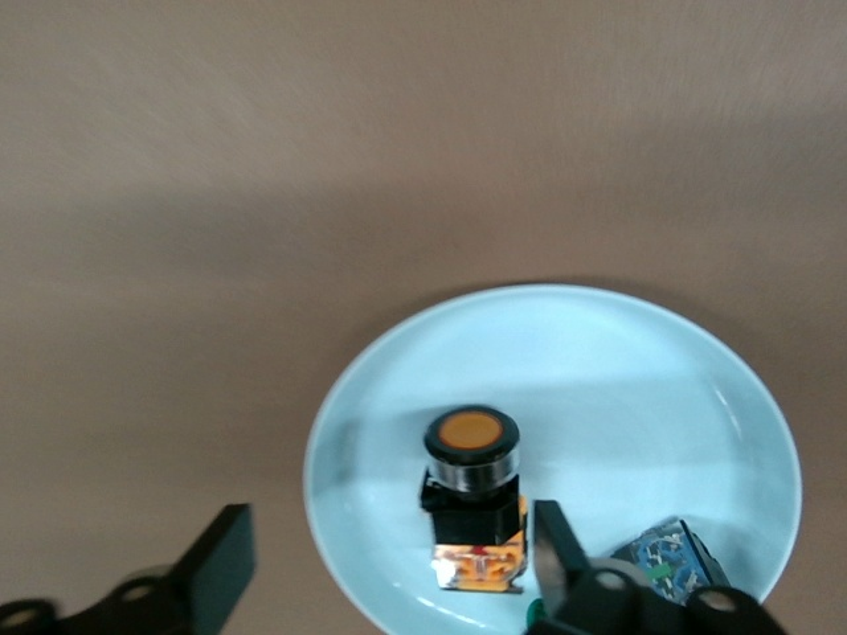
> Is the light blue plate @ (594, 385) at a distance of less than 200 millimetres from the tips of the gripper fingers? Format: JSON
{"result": true}
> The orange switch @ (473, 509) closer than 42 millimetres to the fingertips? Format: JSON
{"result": true}
